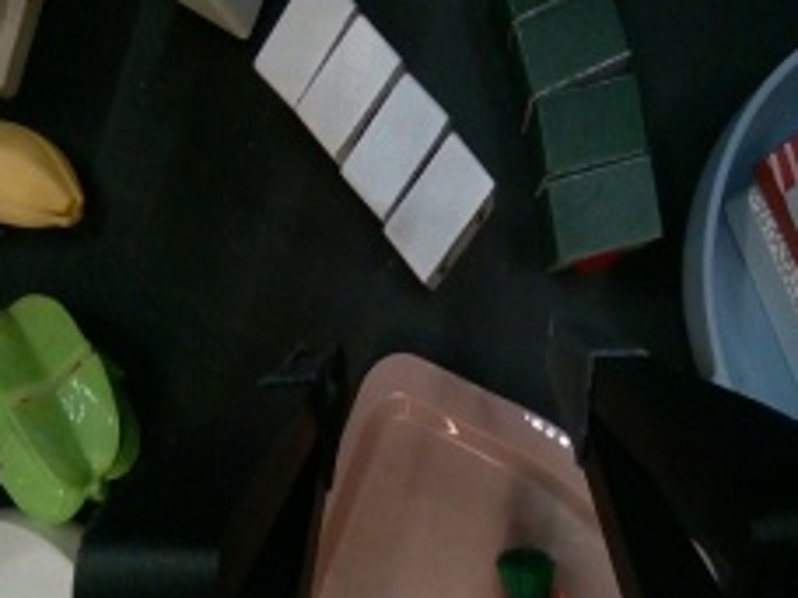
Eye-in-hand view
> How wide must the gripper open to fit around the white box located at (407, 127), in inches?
0.8 in.
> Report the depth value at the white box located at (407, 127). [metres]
0.192 m.
